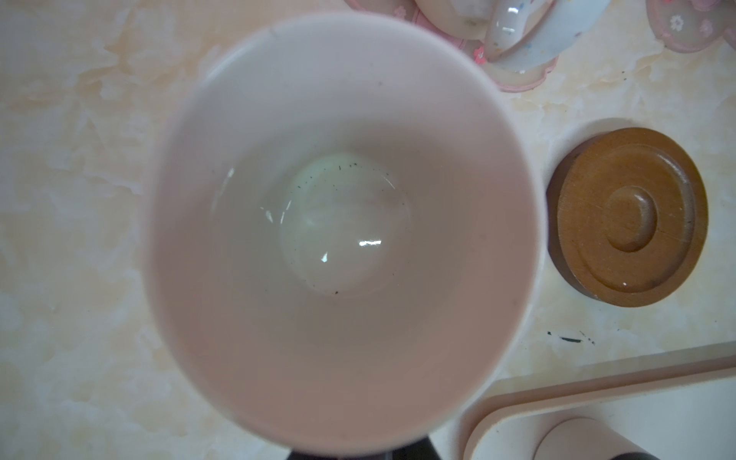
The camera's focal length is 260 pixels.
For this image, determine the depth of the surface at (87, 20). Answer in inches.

Approximately 5.7 inches.

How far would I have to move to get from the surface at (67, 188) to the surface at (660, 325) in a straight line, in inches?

Approximately 15.4 inches.

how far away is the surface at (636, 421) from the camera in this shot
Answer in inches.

Approximately 7.1 inches.

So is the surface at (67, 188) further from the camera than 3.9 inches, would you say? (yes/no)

Yes.

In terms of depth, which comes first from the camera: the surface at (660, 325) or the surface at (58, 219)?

The surface at (58, 219).

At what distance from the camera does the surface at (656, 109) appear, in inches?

Approximately 7.0 inches.

